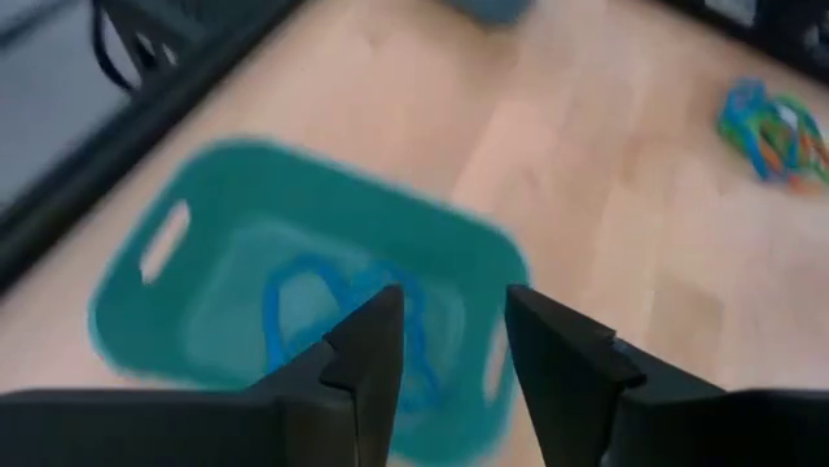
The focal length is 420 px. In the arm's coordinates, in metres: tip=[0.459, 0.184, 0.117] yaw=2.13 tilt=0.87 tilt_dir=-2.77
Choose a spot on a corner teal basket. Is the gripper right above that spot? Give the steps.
Corner teal basket: pixel (280, 205)
Going straight down, the gripper lands at: (390, 384)
Gap right in the image ≈ -0.064 m
Gap up in the image ≈ 0.081 m
Image right, in the arm's axes = (cos(yaw), sin(yaw)) = (cos(2.13), sin(2.13)) = (-0.531, 0.848)
Image up, in the arm's axes = (-sin(yaw), cos(yaw)) = (-0.848, -0.531)
Move = gap right * image right + gap up * image up = -0.064 * (-0.531, 0.848) + 0.081 * (-0.848, -0.531) = (-0.035, -0.097) m
Goal = tip + move = (0.459, 0.184) + (-0.035, -0.097) = (0.424, 0.087) m
Distance to move = sqrt((-0.035)^2 + (-0.097)^2) = 0.103 m
Lined up (within 0.02 m)? 0.103 >= 0.02, so no
